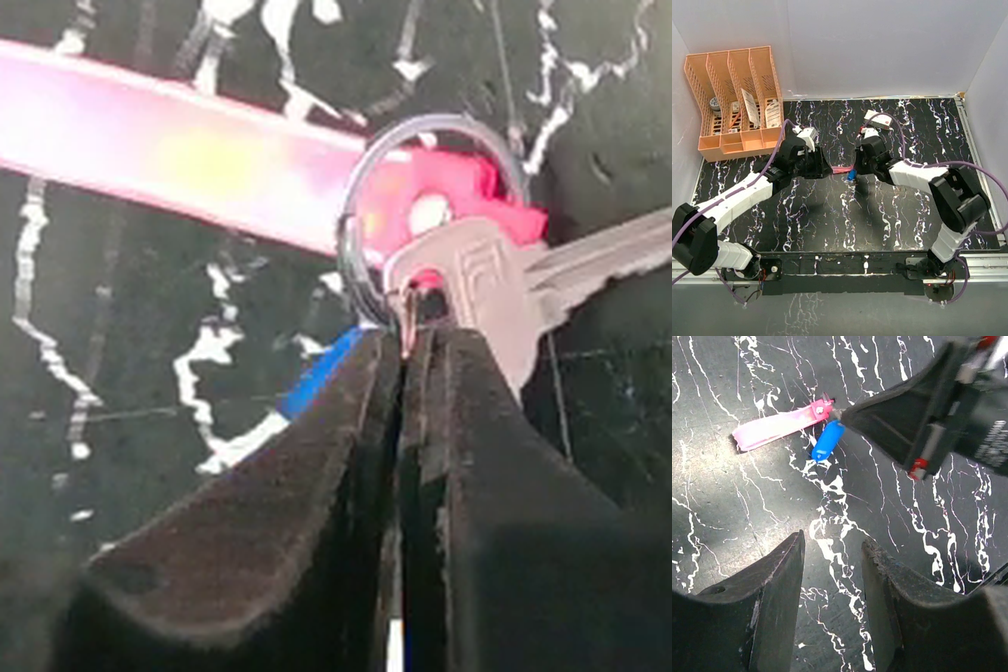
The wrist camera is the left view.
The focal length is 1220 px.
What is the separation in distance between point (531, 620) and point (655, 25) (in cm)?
15.1

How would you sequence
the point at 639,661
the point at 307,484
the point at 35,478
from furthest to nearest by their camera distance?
the point at 35,478 → the point at 307,484 → the point at 639,661

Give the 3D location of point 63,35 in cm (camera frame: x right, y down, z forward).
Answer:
(-4.7, -5.2, 21.3)

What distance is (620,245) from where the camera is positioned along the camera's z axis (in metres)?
0.18

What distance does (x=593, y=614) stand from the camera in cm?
3.7

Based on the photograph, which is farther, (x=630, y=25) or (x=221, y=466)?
(x=221, y=466)

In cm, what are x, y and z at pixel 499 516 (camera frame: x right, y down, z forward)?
(1.2, 1.2, 8.7)

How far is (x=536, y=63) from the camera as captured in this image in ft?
0.60

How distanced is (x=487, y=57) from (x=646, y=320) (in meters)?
0.05

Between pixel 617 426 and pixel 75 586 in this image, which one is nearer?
pixel 75 586

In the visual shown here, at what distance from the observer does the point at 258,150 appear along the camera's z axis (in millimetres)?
198

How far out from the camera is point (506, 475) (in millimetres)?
95

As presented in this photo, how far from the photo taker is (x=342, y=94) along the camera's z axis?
0.641 feet

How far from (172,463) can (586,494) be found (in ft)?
0.44

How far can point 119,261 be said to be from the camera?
21.5 cm

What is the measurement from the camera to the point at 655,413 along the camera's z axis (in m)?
0.18

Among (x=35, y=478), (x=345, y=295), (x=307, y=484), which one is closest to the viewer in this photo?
(x=307, y=484)

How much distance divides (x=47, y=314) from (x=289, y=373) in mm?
47

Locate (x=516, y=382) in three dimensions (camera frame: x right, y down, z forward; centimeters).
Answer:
(2.7, 0.7, 18.2)

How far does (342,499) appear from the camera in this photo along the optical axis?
9.3 centimetres

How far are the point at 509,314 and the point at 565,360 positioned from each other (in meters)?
0.01

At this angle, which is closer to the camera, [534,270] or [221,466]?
[534,270]

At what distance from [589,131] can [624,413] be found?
0.143 feet
